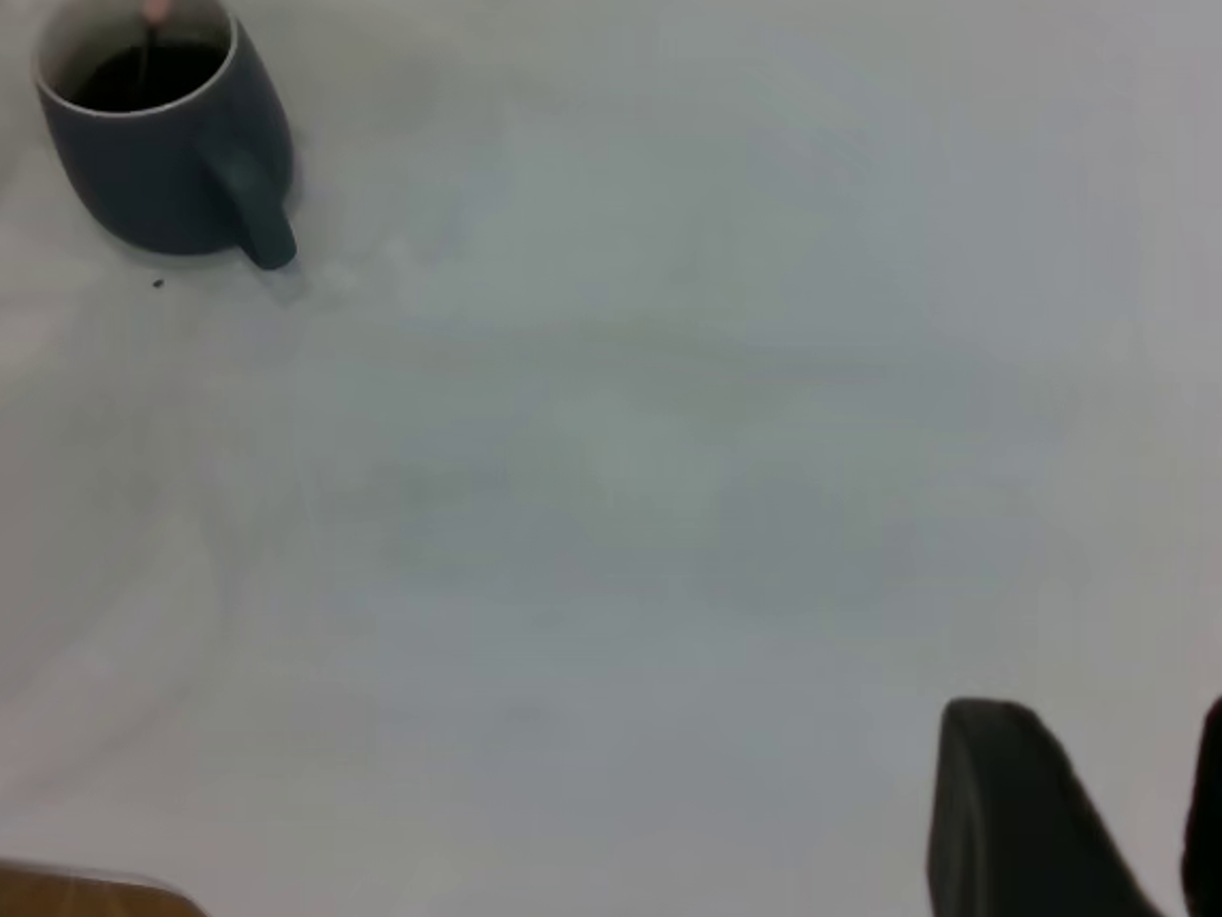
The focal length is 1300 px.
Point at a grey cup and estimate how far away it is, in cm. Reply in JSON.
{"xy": [189, 176], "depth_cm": 53.4}
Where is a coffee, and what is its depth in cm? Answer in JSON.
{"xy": [150, 75], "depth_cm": 56.8}
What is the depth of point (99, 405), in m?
0.543
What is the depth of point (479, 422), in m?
0.542
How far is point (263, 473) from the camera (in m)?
0.529
